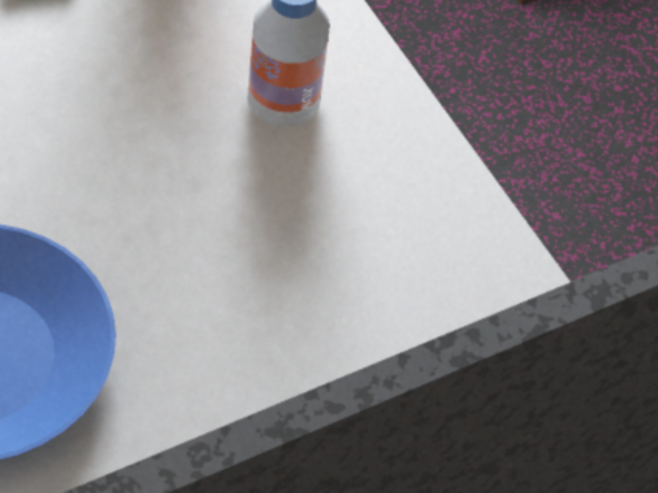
> Does the surface at (16, 383) lie beyond 3 m of the camera? Format: JSON
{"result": false}
> Compute the depth of the surface at (421, 36) in camera coordinates. Use meters. Format: JSON
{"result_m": 2.58}
> Compute the norm of the vector from the surface at (421, 36) to the surface at (533, 369). Use meters. Format: JSON
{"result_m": 1.71}
